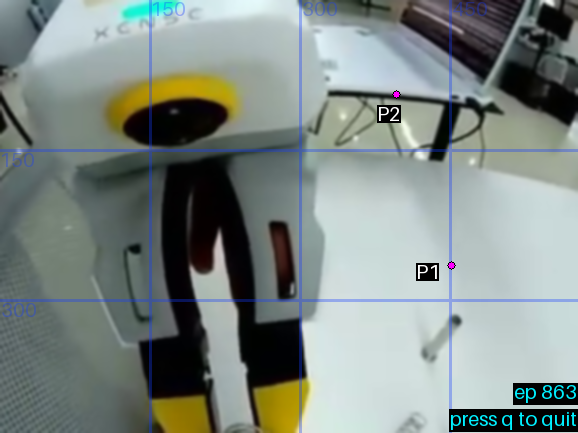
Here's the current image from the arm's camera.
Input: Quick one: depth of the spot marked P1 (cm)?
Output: 39.0 centimeters
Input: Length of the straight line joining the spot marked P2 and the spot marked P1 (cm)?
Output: 21.7 centimeters
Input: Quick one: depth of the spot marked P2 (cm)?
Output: 42.6 centimeters
